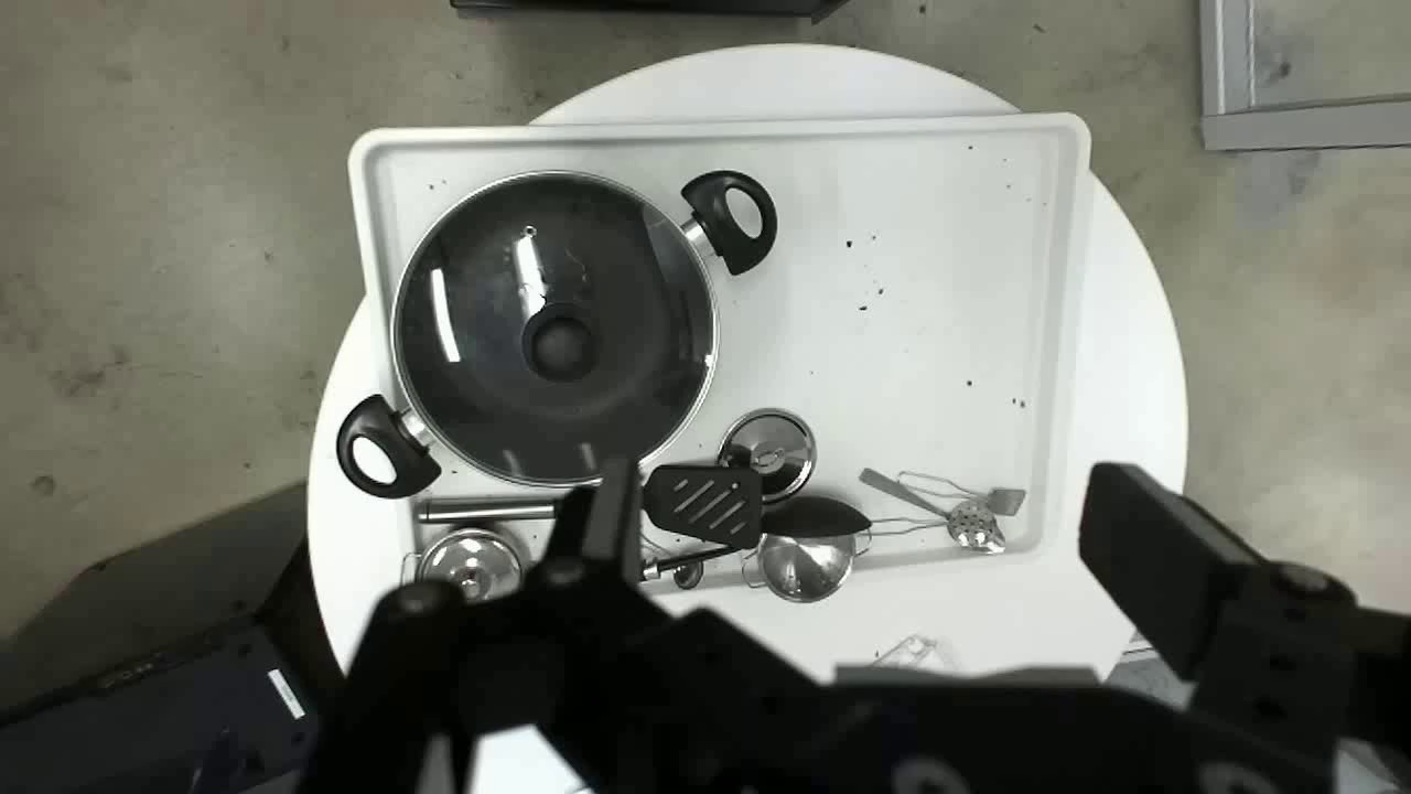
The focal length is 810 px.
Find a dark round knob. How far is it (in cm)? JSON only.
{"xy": [560, 340], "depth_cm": 67.7}
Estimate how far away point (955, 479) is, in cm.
83.6
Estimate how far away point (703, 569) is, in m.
0.809
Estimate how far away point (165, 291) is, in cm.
138.0
